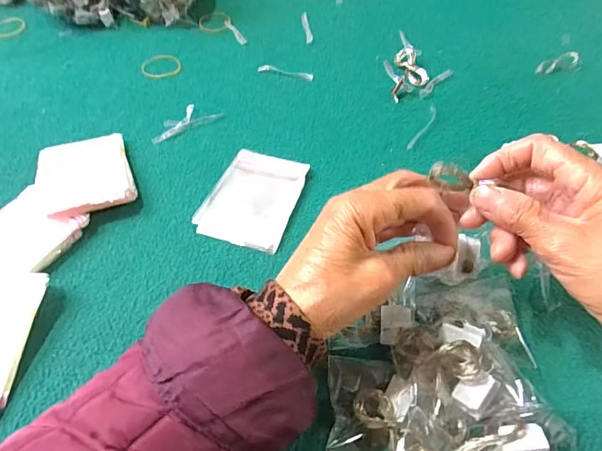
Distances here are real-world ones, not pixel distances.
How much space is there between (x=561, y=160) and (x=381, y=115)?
0.232 meters

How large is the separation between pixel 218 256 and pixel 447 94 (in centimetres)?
29.3

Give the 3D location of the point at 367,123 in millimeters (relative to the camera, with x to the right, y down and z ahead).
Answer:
(68, -104, 438)

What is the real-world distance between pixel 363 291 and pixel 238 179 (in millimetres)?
212

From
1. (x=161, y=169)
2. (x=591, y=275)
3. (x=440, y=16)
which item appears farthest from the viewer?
(x=440, y=16)

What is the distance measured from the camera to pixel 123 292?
34.3 centimetres

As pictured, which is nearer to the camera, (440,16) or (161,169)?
(161,169)

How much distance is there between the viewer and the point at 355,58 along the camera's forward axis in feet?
1.635

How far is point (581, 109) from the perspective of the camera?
1.409 feet

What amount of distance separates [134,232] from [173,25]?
322 mm

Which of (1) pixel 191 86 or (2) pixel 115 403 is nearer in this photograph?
(2) pixel 115 403

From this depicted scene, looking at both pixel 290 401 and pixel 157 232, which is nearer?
pixel 290 401

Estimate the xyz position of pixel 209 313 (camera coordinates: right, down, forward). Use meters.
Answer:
(-0.048, 0.046, 0.229)

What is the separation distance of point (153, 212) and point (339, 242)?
220 mm

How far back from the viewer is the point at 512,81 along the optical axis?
0.459 meters

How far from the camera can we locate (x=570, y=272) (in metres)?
0.215

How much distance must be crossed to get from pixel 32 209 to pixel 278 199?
0.693 ft

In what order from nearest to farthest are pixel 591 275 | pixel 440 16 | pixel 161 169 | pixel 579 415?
pixel 591 275, pixel 579 415, pixel 161 169, pixel 440 16

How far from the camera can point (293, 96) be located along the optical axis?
47.0 centimetres

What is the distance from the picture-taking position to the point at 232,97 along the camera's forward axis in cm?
47.5

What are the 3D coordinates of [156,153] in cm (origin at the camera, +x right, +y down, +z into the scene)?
(-14.3, -7.1, 43.0)

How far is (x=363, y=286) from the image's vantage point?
0.227 m

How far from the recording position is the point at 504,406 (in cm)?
26.3
